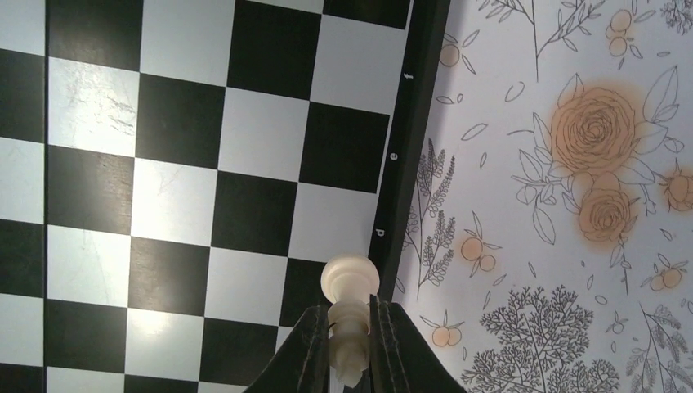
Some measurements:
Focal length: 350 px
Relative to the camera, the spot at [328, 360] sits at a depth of 9.0 cm.
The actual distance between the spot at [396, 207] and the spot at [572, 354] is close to 13.1 cm.
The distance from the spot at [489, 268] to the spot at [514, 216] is 2.7 cm.
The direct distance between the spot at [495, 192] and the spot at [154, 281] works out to 15.4 cm.
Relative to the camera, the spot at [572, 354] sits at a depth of 18.2 cm.
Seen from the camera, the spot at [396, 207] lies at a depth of 14.4 cm.
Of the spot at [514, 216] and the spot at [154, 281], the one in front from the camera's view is the spot at [154, 281].
